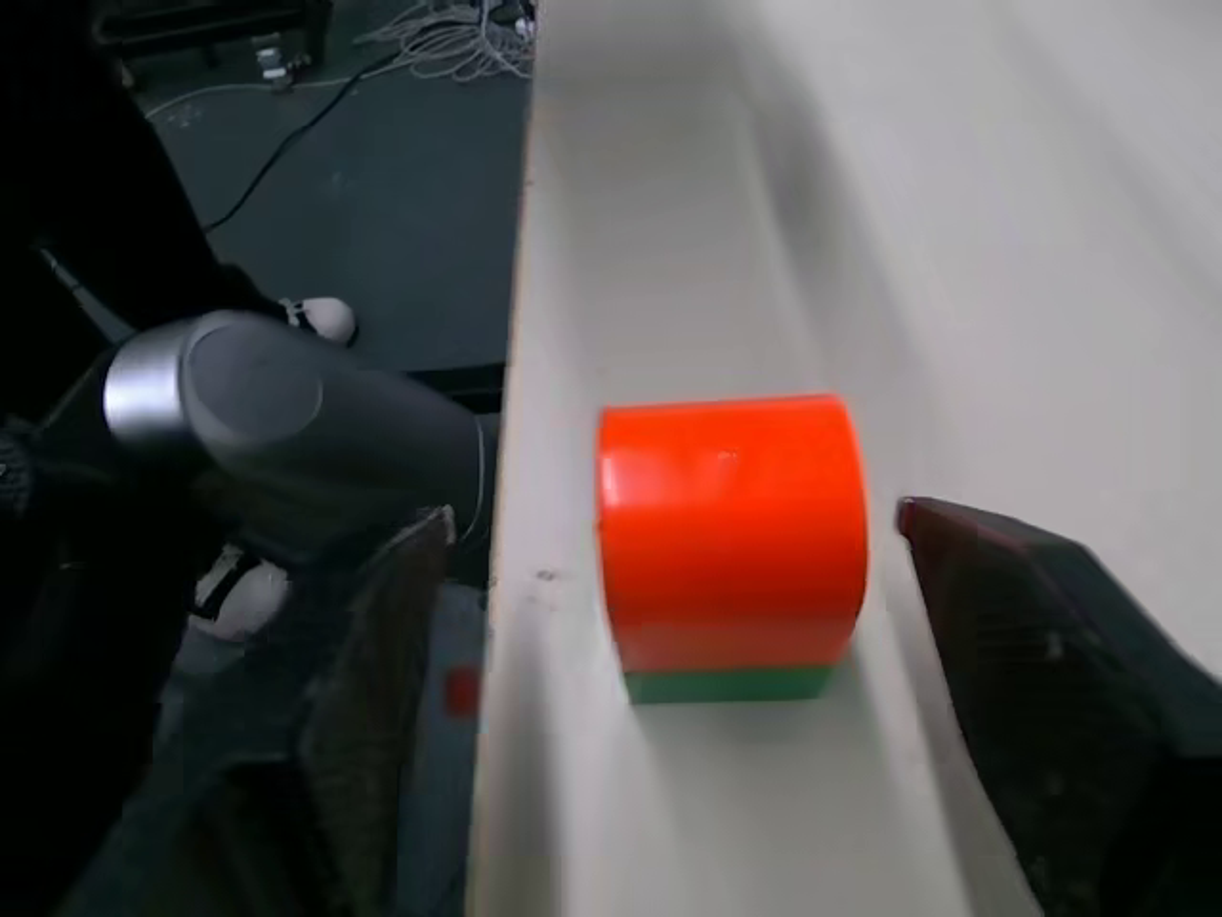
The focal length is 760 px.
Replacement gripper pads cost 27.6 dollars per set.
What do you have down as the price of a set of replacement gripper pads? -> A set of replacement gripper pads costs 27.6 dollars.
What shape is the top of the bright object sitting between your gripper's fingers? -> Its top is curved and rounded, like part of a cylinder lying on its side.
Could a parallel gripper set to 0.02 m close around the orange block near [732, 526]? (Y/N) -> N
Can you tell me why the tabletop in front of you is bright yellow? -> The tabletop isn't yellow; it's white or pale grey.
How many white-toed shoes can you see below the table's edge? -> I can see two white-toed shoes.
